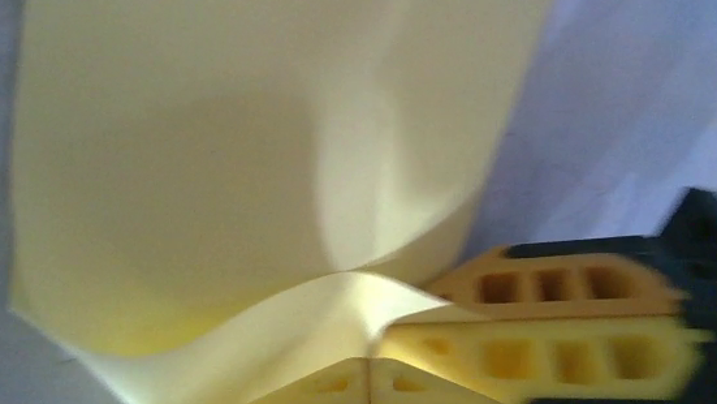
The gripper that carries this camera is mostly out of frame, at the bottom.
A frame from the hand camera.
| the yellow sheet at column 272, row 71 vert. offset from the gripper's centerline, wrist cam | Up 54mm |
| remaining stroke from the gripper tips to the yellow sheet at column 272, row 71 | 14mm |
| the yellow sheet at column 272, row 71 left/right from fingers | Left 16mm |
